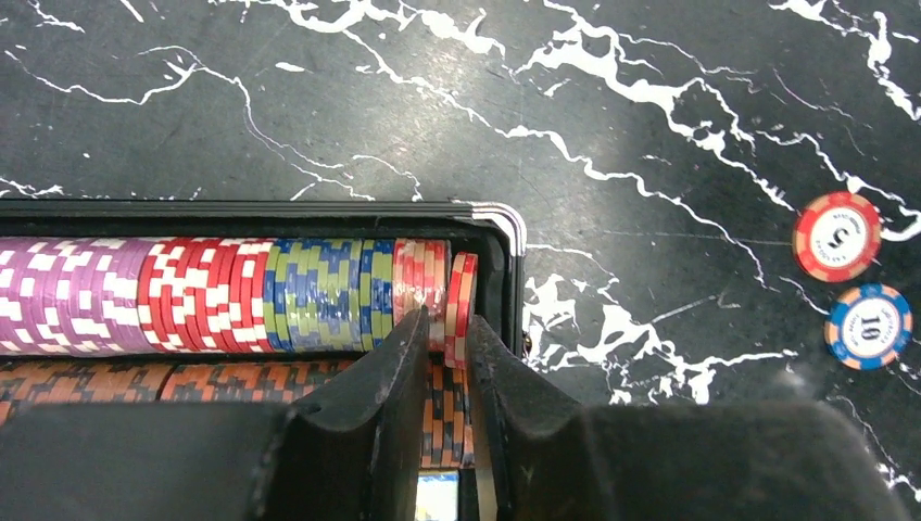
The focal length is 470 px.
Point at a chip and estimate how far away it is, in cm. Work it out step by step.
Pixel: (839, 227)
Edge pixels: (837, 192), (837, 281)
Apparent size = 281 - 192 = 89 px
Physical size ~ 4.0 cm
Distance from the camera = focal length * physical size / apparent size = 470 * 4.0 / 89 = 21.1 cm
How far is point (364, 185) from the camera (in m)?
0.190
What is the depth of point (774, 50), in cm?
19.4
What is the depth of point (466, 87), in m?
0.187
